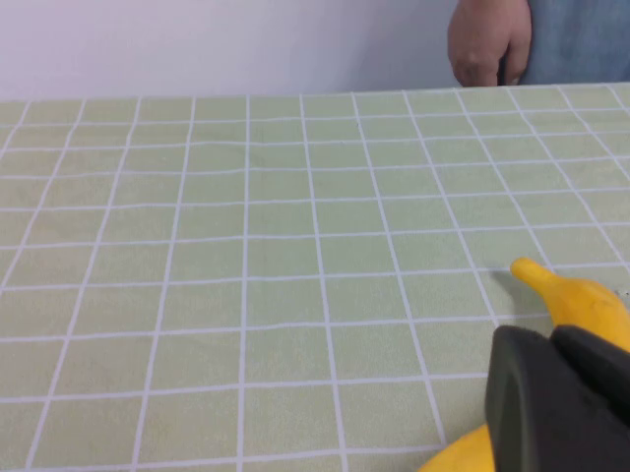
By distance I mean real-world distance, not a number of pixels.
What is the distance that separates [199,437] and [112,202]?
214 millimetres

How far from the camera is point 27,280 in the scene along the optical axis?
38.2cm

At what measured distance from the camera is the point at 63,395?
0.32 meters

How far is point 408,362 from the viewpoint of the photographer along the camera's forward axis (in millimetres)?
329

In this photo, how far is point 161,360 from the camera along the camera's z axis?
333 mm

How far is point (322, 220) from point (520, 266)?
137 millimetres

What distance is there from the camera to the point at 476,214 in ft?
1.40

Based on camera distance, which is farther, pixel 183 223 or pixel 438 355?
pixel 183 223

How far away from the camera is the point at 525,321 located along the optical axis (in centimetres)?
35.0

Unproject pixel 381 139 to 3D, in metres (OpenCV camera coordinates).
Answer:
(0.059, -0.094, 0.506)

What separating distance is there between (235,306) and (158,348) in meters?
0.05

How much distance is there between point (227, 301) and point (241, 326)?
23 millimetres

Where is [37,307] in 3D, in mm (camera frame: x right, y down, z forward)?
(-165, 35, 364)

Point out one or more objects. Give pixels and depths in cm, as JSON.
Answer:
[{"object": "banana", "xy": [580, 301], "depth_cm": 30.3}]

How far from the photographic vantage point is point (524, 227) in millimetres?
415

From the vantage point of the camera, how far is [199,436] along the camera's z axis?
298mm

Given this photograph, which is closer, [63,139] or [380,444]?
[380,444]

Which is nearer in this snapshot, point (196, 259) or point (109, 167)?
point (196, 259)
